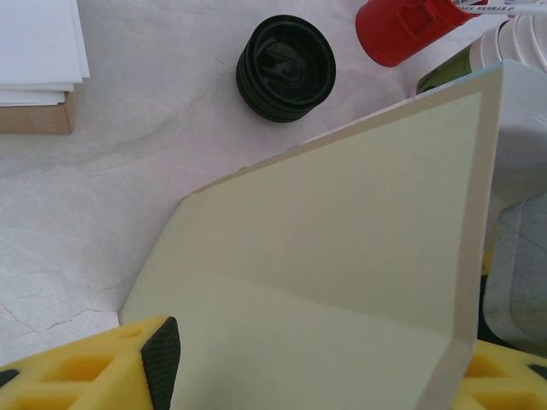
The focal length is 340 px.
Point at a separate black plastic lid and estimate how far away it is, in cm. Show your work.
Pixel: (285, 74)
Endpoints: (263, 115), (312, 24)
Size in the image = sqrt((312 - 263)^2 + (115 - 24)^2) = 103 px
Physical size ≈ 9.7 cm
Distance from the camera = focal length * physical size / size in the image = 340 * 9.7 / 103 = 32.0 cm
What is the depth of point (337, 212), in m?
0.09
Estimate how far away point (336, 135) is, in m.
0.11
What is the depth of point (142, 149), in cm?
29.5
